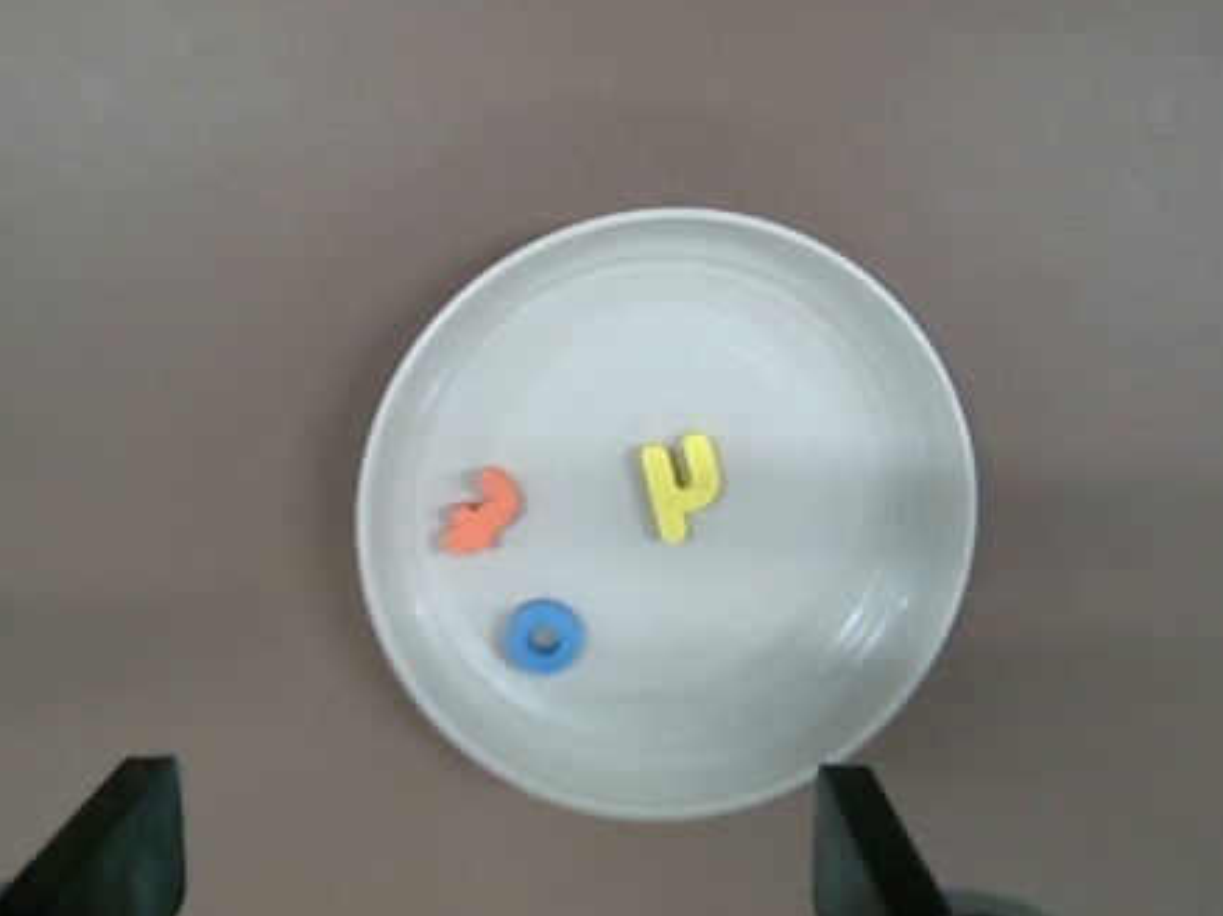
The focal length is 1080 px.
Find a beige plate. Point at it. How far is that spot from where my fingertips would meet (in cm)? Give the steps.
Where the fingertips would meet: pixel (508, 788), depth ≈ 16.4 cm
Beige plate: pixel (906, 392), depth ≈ 35.0 cm
Ahead = object depth − fingertip depth = 35.0 − 16.4 = 18.6 cm
Right of the fingertips ≈ 11.7 cm
Down from the fingertips ≈ -6.1 cm
Straight-line distance = √(ahead² + right² + down²) = √(18.6² + 11.7² + (-6.1)²) = 22.8 cm
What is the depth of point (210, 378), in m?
0.352
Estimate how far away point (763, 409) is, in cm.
35.9
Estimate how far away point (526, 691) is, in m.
0.366
